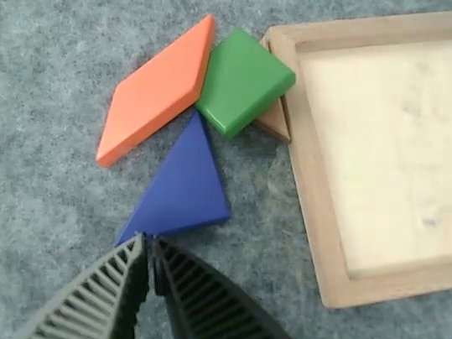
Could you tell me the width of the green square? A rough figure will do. 4 centimeters
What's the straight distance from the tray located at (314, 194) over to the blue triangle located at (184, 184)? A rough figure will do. 5 centimeters
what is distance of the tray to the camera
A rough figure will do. 15 centimeters
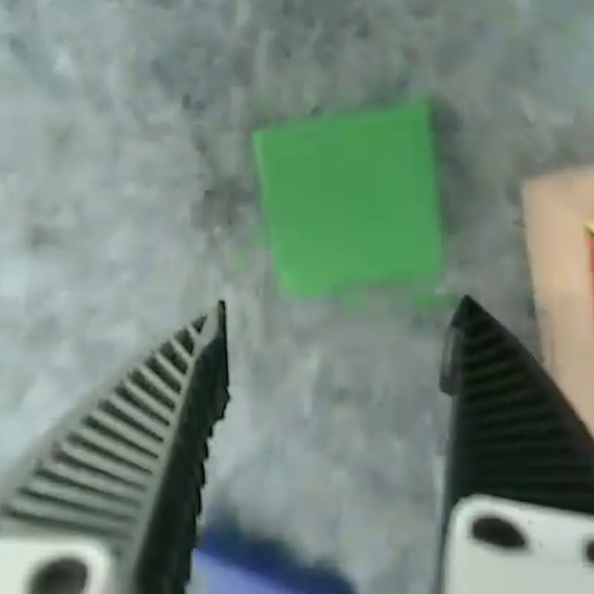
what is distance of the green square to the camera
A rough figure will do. 13 centimeters
